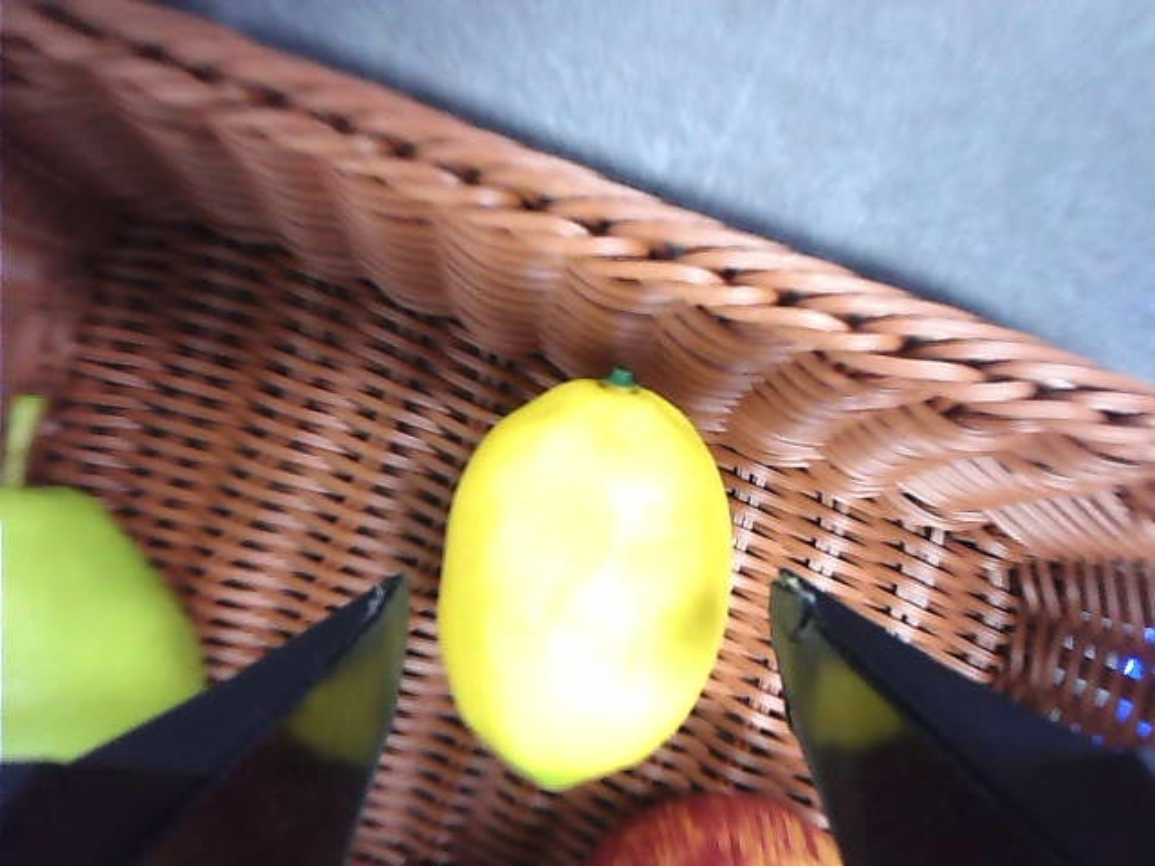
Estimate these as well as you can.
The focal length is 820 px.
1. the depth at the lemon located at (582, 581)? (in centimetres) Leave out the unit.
14.1
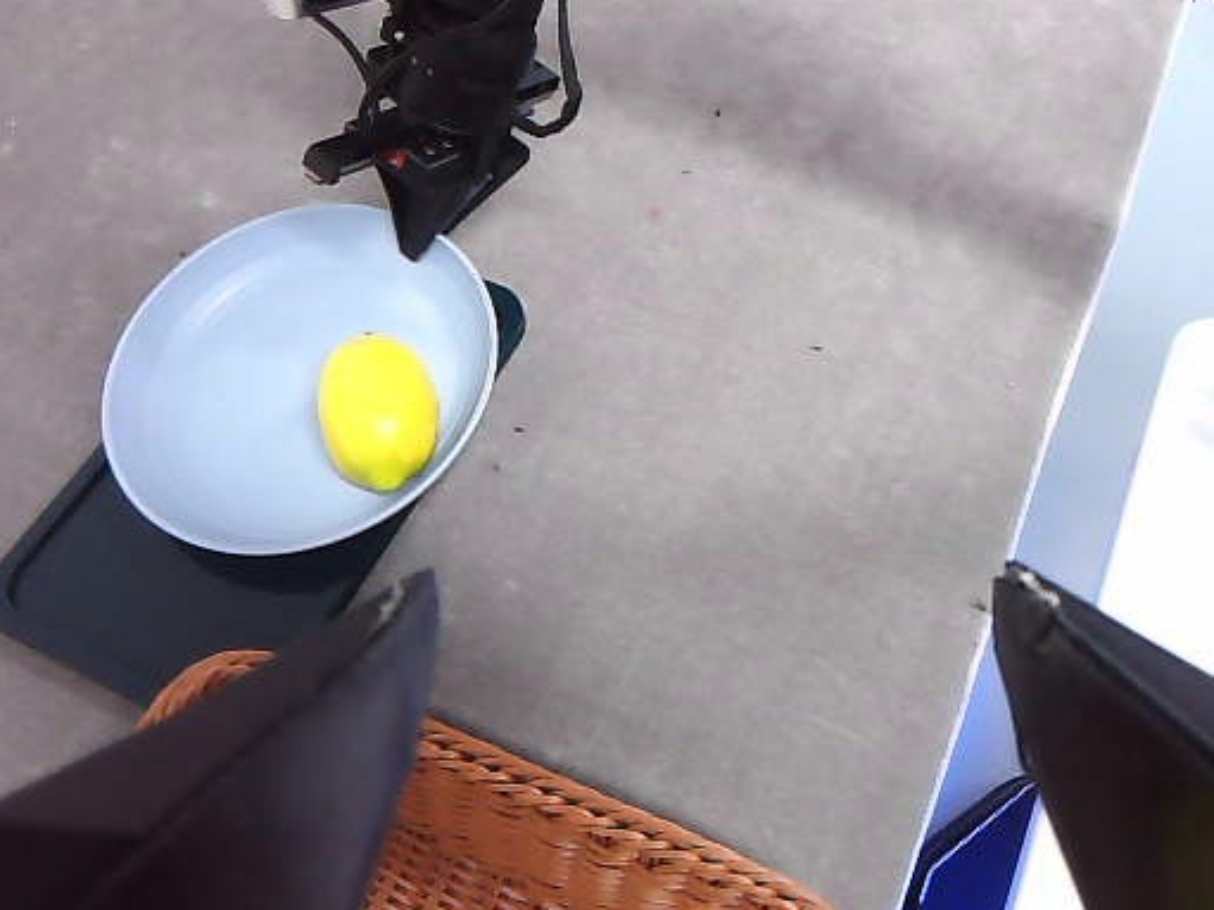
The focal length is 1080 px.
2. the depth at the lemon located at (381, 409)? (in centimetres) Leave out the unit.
50.8
